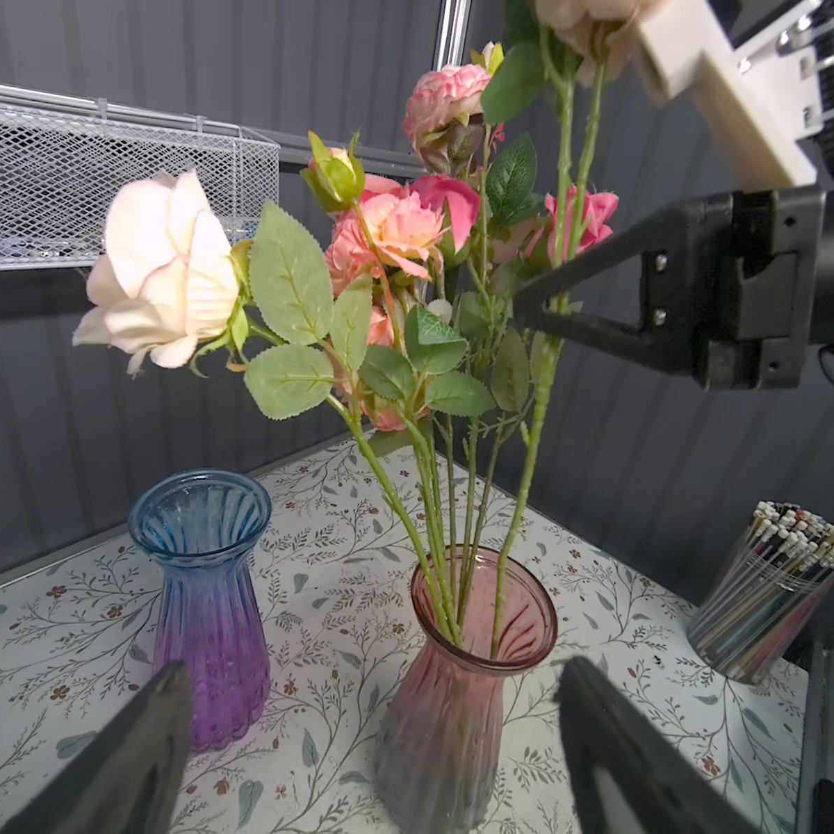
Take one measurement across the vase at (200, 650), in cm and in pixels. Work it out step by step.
True size ≈ 22.7 cm
Opposite edges: (200, 469), (200, 751)
Size in the image = 751 − 469 = 282 px
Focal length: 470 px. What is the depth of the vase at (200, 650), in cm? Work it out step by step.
Distance from the camera = focal length × true size / size in the image = 470 × 22.7 / 282 = 37.8 cm
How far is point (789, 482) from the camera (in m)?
0.585
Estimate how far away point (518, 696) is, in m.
0.495
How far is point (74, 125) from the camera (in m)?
0.431
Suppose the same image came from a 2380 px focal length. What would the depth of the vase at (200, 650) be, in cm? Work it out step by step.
Distance from the camera = focal length × true size / size in the image = 2380 × 22.7 / 282 = 191.6 cm
